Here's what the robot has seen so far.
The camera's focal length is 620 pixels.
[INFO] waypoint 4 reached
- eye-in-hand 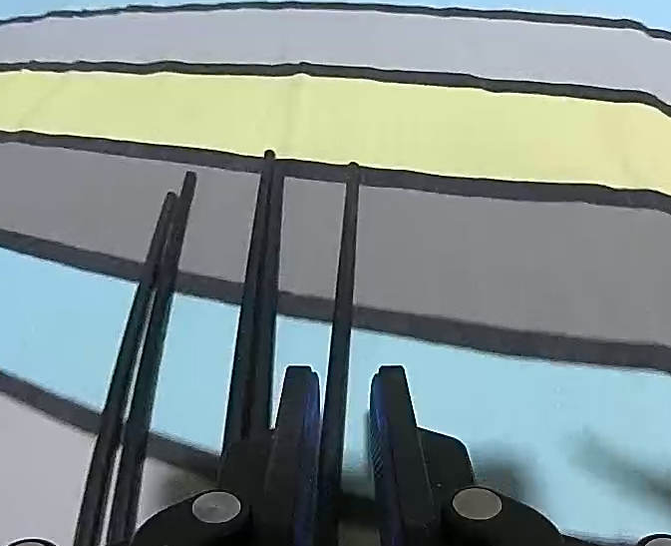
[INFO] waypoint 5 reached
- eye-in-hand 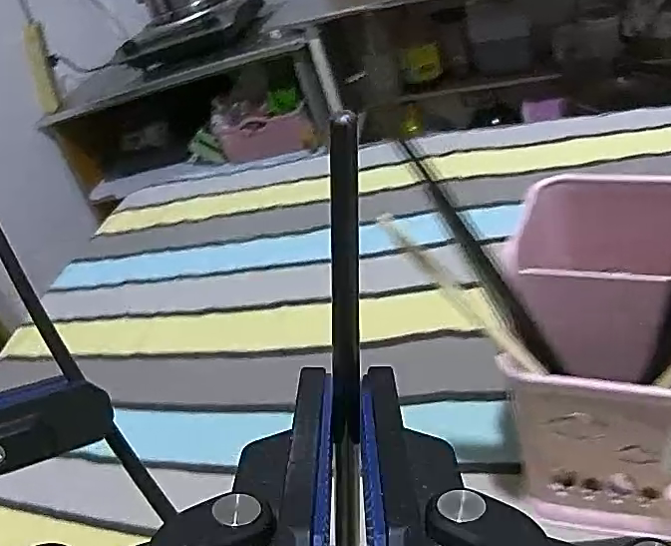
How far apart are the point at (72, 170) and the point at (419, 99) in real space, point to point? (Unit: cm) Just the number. 95.3
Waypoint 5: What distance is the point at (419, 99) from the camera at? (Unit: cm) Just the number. 157.5
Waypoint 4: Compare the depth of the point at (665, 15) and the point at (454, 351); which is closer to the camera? point at (454, 351)
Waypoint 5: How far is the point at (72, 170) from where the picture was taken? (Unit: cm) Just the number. 153.1
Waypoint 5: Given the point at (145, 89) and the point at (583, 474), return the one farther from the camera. point at (145, 89)
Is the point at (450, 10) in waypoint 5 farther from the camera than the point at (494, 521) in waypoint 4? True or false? true
